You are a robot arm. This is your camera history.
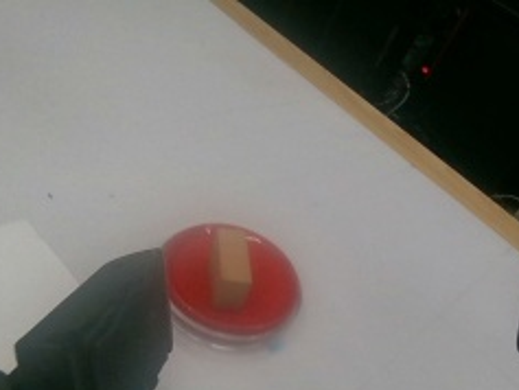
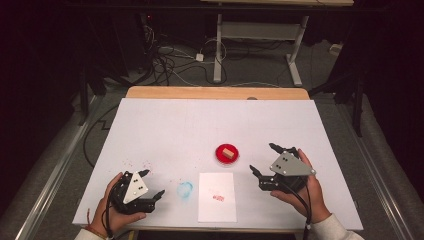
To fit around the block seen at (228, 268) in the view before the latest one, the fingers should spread 1.8 cm.
